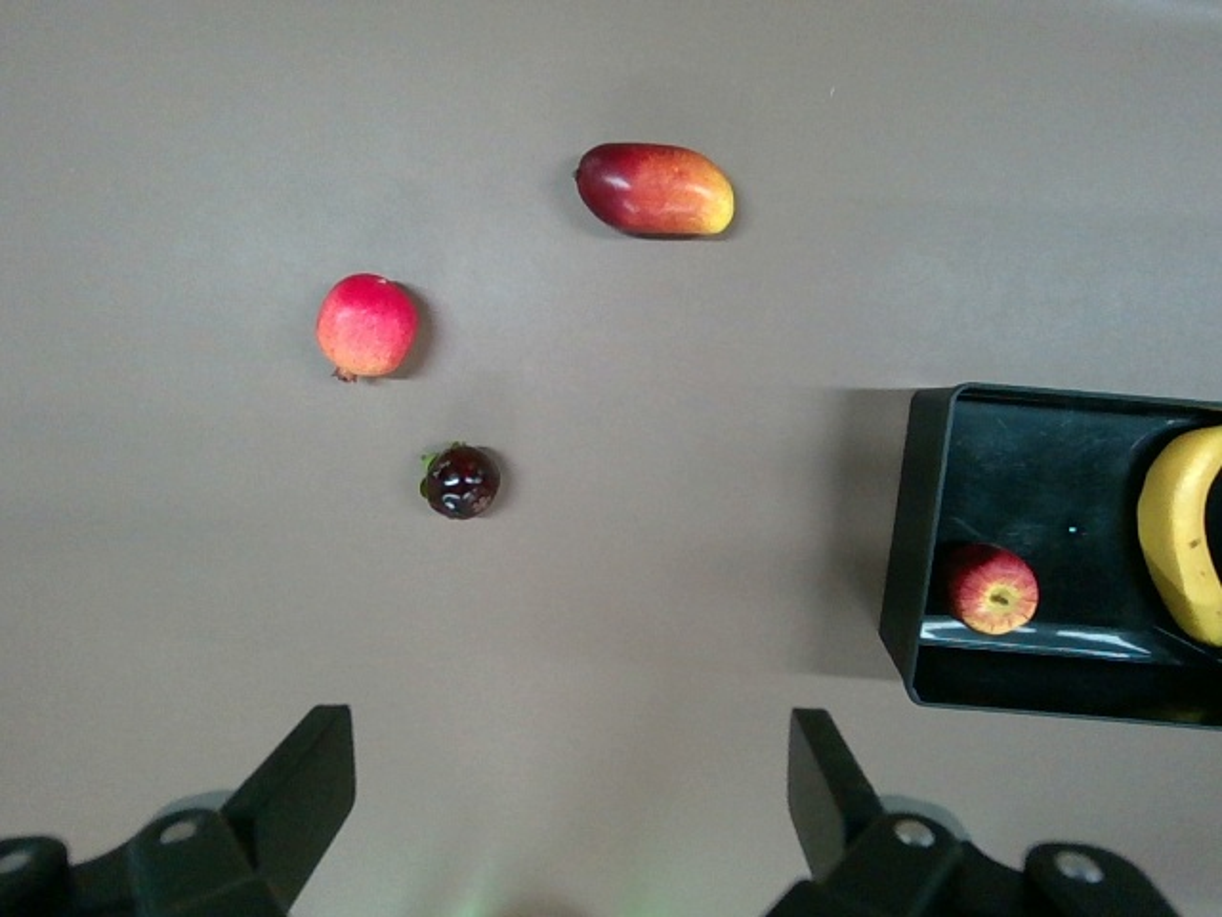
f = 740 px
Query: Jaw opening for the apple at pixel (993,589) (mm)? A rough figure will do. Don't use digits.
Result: Sixty-seven millimetres.
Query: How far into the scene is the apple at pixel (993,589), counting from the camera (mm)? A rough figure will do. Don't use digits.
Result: Five hundred sixty-eight millimetres.
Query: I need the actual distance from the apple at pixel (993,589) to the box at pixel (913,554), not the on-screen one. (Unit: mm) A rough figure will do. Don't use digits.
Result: Sixty-nine millimetres.
